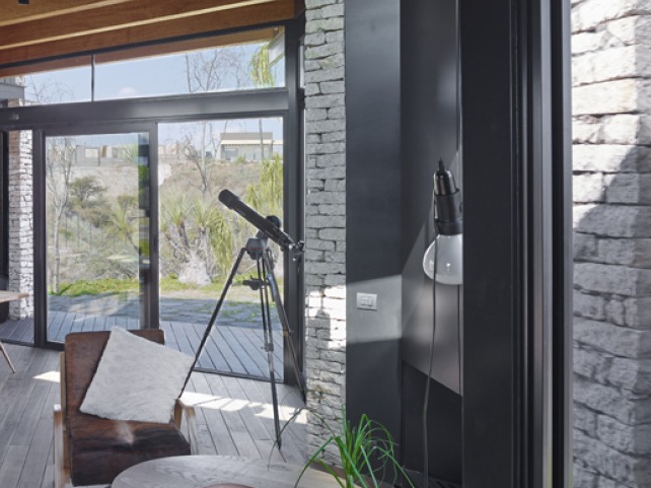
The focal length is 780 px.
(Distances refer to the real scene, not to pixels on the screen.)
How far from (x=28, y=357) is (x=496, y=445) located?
7.36m

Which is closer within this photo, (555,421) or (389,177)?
(555,421)

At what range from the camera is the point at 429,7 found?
3999 millimetres

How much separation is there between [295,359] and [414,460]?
110 cm

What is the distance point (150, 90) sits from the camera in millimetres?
7237

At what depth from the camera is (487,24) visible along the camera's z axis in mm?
1610

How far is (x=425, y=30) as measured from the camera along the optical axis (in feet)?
13.4

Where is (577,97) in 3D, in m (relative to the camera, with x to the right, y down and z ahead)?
(0.51, -0.29, 1.57)

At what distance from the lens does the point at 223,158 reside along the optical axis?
6.84 m

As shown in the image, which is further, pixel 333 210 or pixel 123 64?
pixel 123 64

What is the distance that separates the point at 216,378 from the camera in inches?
275

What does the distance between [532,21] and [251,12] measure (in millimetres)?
5114

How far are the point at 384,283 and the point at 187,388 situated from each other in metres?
2.80

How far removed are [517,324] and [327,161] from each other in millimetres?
3589

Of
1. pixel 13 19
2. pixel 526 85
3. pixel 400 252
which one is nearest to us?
pixel 526 85

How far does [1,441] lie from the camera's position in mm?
5323

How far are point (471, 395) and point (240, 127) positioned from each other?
5294 millimetres

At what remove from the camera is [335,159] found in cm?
499

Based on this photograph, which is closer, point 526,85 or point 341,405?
point 526,85

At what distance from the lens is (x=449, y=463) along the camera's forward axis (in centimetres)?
400

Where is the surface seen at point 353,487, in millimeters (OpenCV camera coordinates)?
(96, 822, 2647)

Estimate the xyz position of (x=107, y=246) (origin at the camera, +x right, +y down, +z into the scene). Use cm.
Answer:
(-210, 2, 763)

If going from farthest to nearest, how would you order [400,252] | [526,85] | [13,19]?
[13,19] > [400,252] > [526,85]
